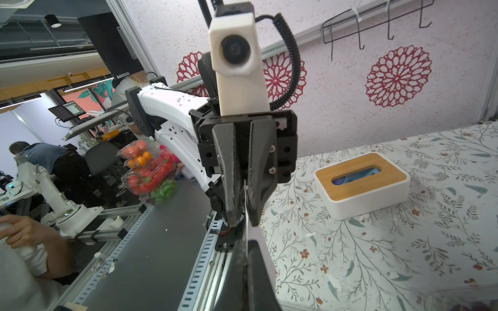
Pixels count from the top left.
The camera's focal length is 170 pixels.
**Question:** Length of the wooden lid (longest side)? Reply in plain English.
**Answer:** It's 17.0 centimetres long.

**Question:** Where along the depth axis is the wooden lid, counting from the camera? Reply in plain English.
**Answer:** 39.9 centimetres, roughly.

